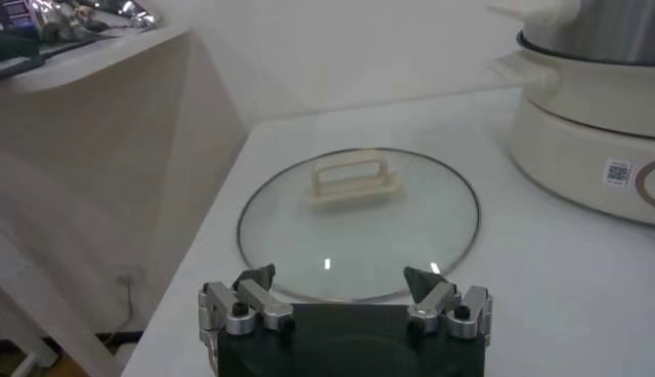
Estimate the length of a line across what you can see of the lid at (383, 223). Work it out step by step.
Real size ≈ 27.0 cm
Endpoints: (238, 230), (479, 220)
Apparent size = √((479 − 238)² + (230 − 220)²) = 241 px
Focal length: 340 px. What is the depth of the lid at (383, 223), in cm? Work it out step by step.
Distance = focal length × real size / apparent size = 340 × 27.0 / 241 = 38.1 cm
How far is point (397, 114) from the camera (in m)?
0.603
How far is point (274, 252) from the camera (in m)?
0.360
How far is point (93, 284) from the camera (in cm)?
100.1
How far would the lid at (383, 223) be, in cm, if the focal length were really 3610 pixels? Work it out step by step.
Distance = focal length × real size / apparent size = 3610 × 27.0 / 241 = 404.4 cm
